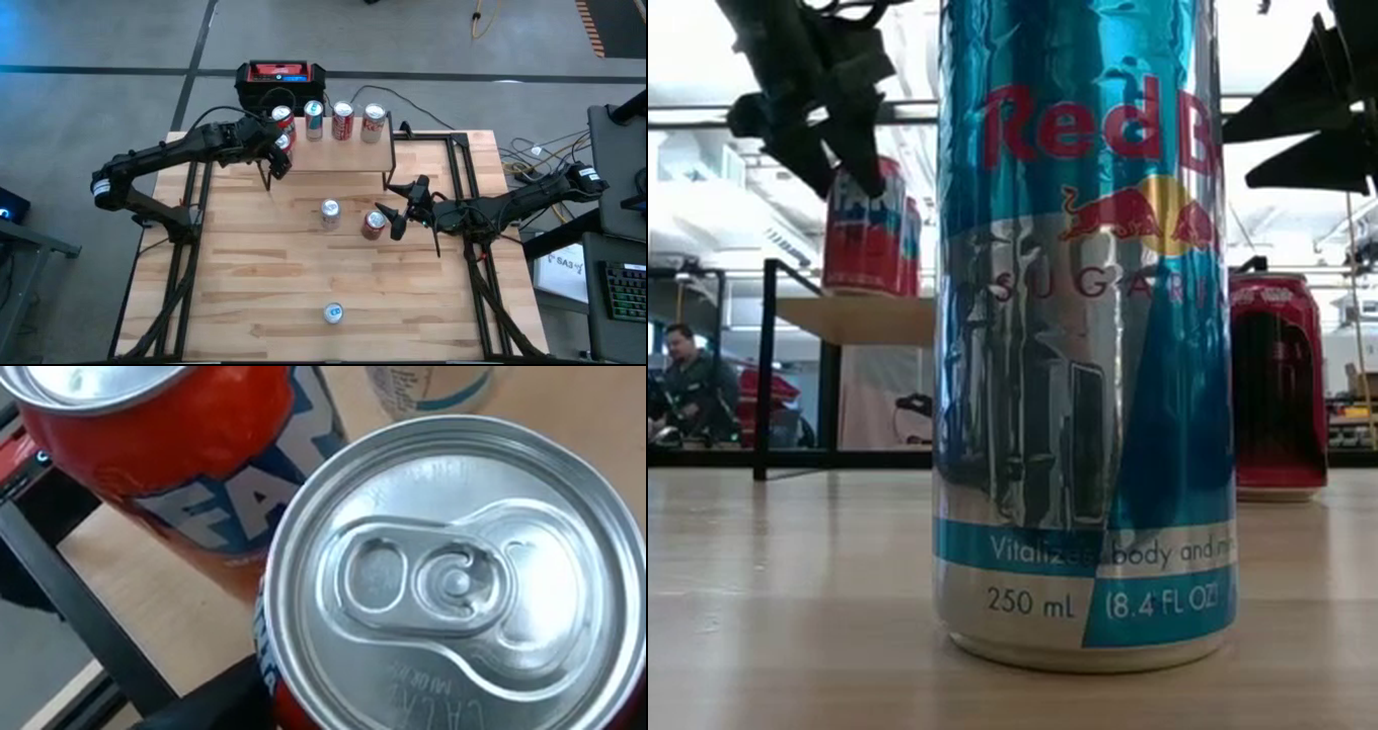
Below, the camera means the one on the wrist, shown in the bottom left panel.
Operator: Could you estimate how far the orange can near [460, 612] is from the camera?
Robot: 3.2 inches
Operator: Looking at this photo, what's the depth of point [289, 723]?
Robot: 3.5 inches
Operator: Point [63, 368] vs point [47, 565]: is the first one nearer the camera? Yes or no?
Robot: Yes
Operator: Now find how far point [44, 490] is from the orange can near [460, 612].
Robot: 45.2 inches
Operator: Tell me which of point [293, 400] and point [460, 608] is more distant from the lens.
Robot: Point [293, 400]
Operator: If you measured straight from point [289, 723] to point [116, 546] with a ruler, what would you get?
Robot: 7.3 inches
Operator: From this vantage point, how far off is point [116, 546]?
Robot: 9.9 inches
